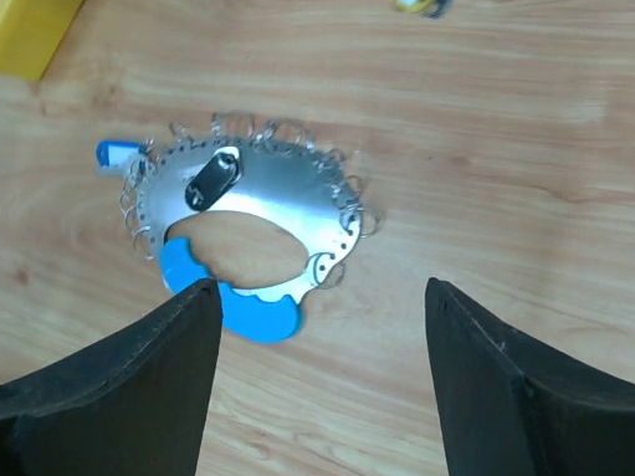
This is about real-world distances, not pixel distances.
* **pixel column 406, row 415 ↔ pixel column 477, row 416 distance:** 228 mm.
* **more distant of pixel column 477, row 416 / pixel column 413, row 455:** Pixel column 413, row 455.
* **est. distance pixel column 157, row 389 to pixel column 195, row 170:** 295 mm.
